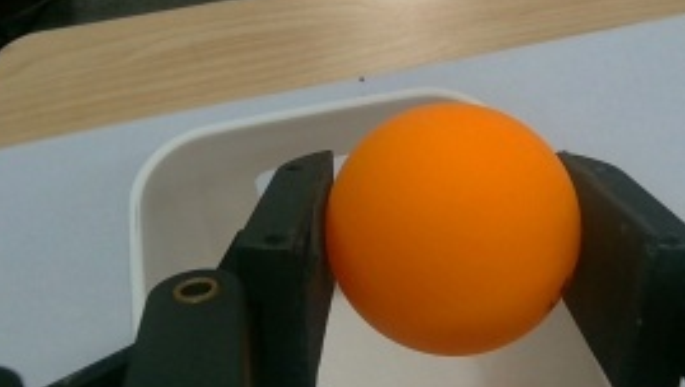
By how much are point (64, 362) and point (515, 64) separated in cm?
25.0

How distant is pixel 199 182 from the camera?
0.531ft

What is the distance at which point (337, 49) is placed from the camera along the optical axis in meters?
0.332

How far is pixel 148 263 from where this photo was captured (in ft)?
0.445

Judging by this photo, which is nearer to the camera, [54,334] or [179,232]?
[179,232]

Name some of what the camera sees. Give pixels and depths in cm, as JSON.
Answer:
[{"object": "orange ball", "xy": [454, 227], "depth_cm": 8.2}, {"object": "white tray", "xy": [182, 159], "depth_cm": 15.2}]

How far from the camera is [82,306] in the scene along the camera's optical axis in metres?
0.233

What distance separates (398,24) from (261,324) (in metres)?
0.293

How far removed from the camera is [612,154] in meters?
0.256

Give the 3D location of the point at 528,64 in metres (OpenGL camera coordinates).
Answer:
(0.100, 0.069, -0.289)

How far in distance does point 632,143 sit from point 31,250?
0.279m

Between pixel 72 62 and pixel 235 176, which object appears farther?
pixel 72 62

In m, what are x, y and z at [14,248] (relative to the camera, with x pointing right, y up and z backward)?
(-0.140, -0.024, -0.249)

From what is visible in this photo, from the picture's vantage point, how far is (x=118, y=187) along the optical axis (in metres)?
0.263

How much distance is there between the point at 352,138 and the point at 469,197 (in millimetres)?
85

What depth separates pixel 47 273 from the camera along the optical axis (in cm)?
24.1

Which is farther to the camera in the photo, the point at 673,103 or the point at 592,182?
the point at 673,103

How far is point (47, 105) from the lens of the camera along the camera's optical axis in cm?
31.9
